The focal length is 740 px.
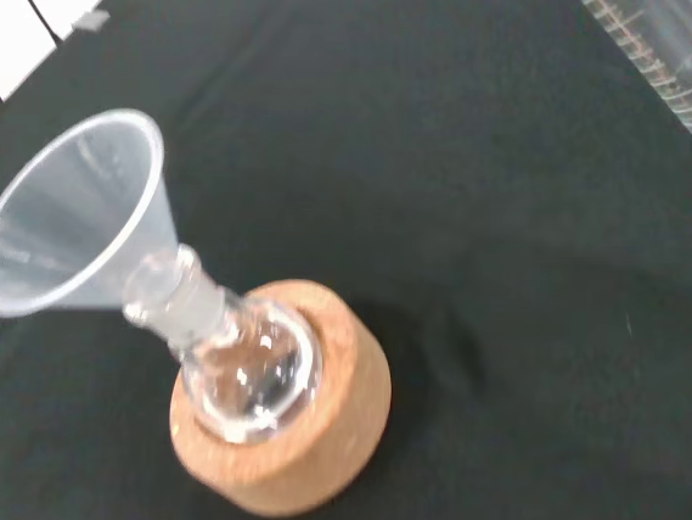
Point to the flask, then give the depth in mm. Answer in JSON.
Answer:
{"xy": [243, 367], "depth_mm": 253}

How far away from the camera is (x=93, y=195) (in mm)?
230

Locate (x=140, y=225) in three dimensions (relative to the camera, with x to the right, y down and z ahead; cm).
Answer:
(-5.5, -0.9, 20.0)

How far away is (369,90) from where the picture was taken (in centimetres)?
39.9

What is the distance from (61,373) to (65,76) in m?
0.311

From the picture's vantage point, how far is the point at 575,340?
0.848 feet

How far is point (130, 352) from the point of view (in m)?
0.360

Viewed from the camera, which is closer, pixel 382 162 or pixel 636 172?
pixel 636 172

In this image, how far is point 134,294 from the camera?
0.215 m

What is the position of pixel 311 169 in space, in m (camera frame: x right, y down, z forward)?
(-0.018, -0.046, 0.381)

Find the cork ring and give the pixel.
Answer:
(304,447)

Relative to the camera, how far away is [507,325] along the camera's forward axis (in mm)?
274

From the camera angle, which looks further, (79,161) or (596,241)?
(596,241)

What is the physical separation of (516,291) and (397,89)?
152 mm

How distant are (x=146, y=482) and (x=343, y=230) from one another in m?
0.137

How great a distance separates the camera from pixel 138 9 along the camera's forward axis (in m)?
0.609

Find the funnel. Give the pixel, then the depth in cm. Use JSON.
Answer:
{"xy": [68, 228], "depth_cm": 23.1}

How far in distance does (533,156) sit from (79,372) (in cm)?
23.9

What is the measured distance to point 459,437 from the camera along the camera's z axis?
10.09 inches

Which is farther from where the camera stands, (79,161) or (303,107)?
(303,107)
